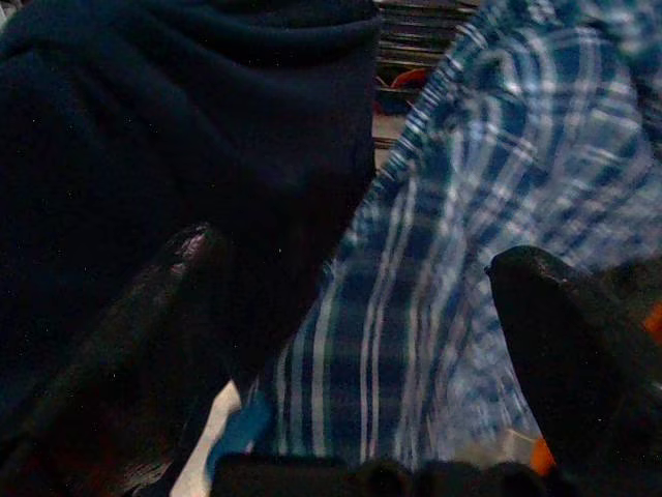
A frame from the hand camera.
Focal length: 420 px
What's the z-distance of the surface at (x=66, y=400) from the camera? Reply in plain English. The surface at (x=66, y=400) sits about 56 mm away.
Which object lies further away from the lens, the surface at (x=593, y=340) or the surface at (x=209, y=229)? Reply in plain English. The surface at (x=209, y=229) is further away.
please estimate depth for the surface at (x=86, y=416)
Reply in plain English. Close to 58 mm.
